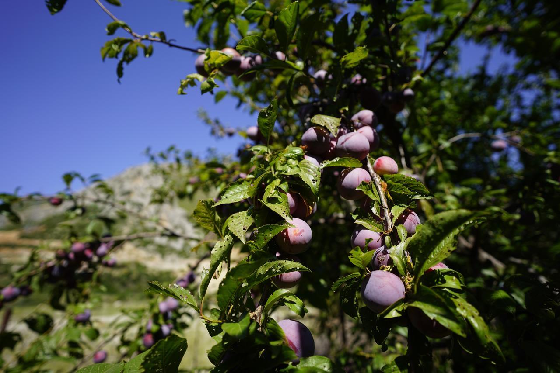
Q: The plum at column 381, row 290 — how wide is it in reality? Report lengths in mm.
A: about 36 millimeters
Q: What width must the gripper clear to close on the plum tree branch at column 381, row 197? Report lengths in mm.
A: about 6 millimeters
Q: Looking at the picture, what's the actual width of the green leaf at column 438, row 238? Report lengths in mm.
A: about 29 millimeters
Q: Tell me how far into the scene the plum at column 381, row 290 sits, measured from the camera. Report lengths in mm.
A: about 265 millimeters
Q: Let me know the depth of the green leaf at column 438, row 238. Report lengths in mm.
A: about 244 millimeters
